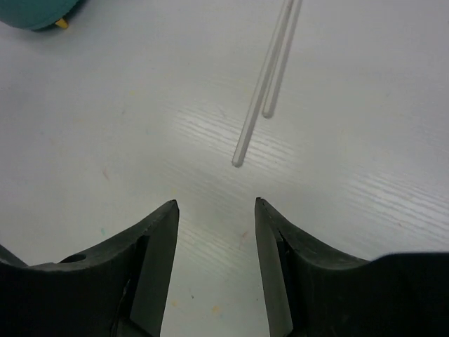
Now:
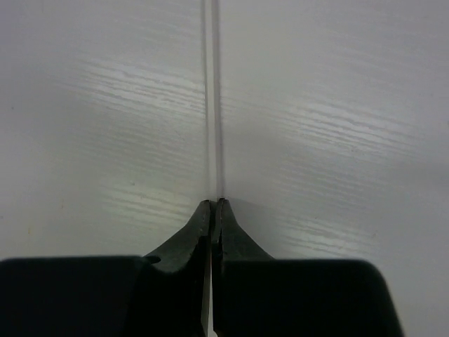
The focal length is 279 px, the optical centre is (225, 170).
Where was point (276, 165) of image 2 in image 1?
[319, 46]
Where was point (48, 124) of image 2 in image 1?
[193, 20]
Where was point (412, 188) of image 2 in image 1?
[412, 64]
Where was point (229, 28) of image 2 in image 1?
out of view
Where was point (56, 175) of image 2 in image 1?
[189, 47]
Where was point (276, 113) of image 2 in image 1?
[323, 17]
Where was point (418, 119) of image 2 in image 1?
[418, 21]
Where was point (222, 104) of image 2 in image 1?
[292, 11]
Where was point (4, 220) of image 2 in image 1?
[152, 71]
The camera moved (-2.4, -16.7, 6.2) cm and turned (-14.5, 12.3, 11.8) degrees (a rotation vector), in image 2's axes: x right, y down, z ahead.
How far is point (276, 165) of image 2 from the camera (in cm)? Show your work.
Match in image 1: (319, 46)
Lens distortion: small
Corrected for the turn = (319, 46) rotated by (14.5, -12.3, -11.8) degrees = (228, -57)
Shift in y = -57 - 165 = -222 px
Pixels from centre = -57 - 170 = -227 px
Depth = (focal length * move down - pixels from centre * move ahead) / shift = (279 * (-16.7) - (-227) * 6.2) / (-222) = (-4659.3 - (-1407.4)) / (-222) = -3251.9 / (-222) = 14.6 cm
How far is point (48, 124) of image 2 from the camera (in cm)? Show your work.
Match in image 1: (193, 20)
Lens distortion: small
Corrected for the turn = (193, 20) rotated by (14.5, -12.3, -11.8) degrees = (68, -83)
Shift in y = -83 - 124 = -207 px
Pixels from centre = -83 - 170 = -253 px
Depth = (focal length * move down - pixels from centre * move ahead) / shift = (279 * (-16.7) - (-253) * 6.2) / (-207) = (-4659.3 - (-1568.6)) / (-207) = -3090.7 / (-207) = 14.9 cm
